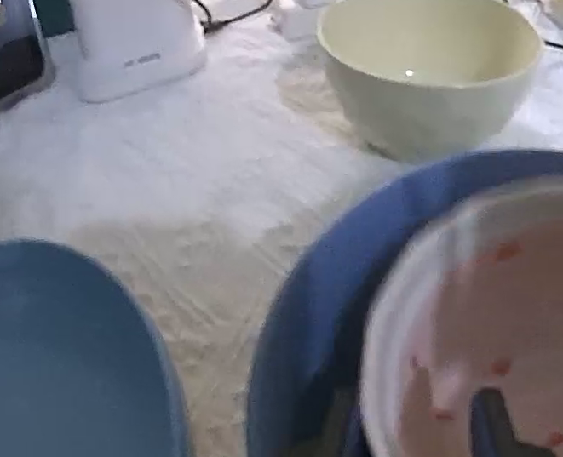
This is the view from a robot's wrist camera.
Of the surface at (48, 37) and the surface at (558, 221), the one sitting further away is the surface at (48, 37).
The distance of the surface at (249, 205) from the surface at (237, 122) is about 2.9 inches.
Looking through the camera, the surface at (384, 122) is about 9.9 inches away.
In this image, the depth of the surface at (237, 122) is roughly 12.8 inches.
The estimated depth of the surface at (441, 437) from the camera is 5.3 inches.
In the comparison between the surface at (92, 456) and the surface at (249, 205), the closer to the camera is the surface at (92, 456).
From the surface at (48, 37) to the surface at (92, 456) it is 15.6 inches.
